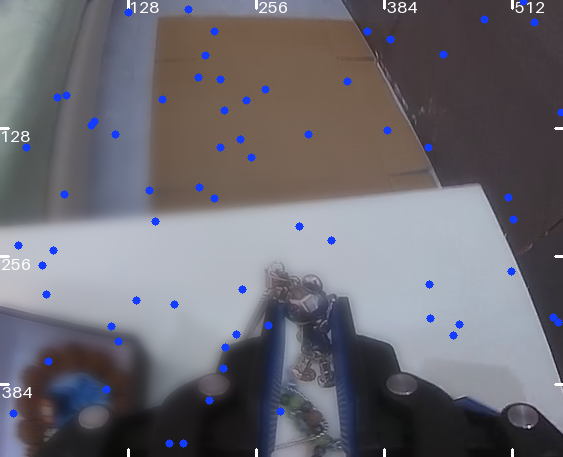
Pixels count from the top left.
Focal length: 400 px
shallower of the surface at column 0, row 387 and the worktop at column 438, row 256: The surface at column 0, row 387
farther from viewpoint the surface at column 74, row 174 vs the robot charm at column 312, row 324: The surface at column 74, row 174
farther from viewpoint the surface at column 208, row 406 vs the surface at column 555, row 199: The surface at column 555, row 199
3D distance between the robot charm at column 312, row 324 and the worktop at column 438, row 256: 9.4in
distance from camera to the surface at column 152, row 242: 11.5in
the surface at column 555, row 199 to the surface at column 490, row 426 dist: 28.6in
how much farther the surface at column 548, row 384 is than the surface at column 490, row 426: 8.1in
